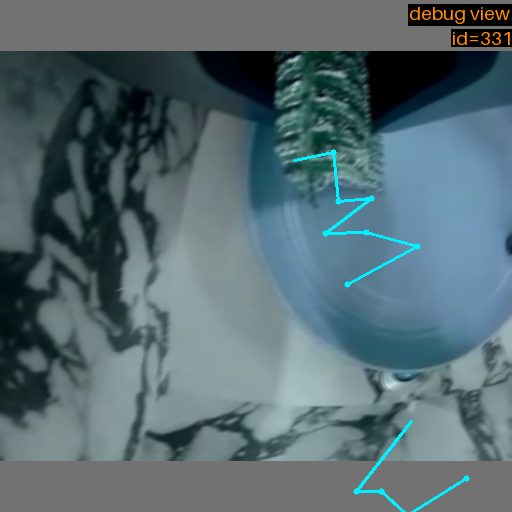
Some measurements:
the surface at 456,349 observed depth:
112 mm
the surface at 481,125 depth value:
98 mm
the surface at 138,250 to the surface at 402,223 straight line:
155 mm
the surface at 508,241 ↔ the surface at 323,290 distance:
175 mm
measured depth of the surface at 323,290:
132 mm
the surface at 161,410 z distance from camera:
144 mm
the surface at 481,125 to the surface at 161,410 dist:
326 mm
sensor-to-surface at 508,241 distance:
109 mm
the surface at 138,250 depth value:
106 mm
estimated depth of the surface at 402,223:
126 mm
